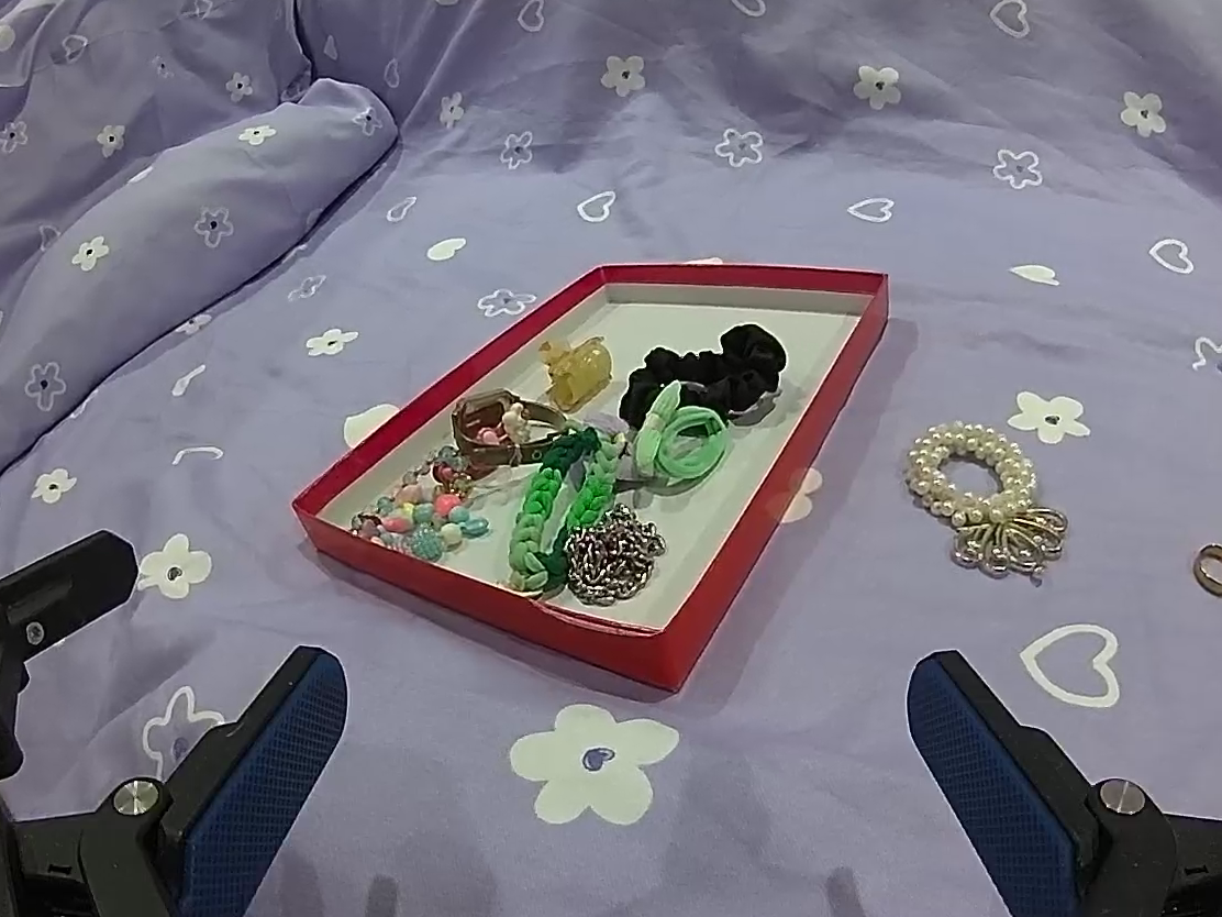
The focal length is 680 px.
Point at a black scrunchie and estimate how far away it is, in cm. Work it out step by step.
Pixel: (732, 380)
Edges: (620, 404), (785, 357)
Size in pixels = √((785 − 620)² + (404 − 357)²) = 172 px
Real size ≈ 8.4 cm
Distance = focal length × real size ÷ size in pixels = 680 × 8.4 ÷ 172 = 33.2 cm
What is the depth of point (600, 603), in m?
0.246
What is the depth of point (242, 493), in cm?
34.1
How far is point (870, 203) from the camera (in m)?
0.471
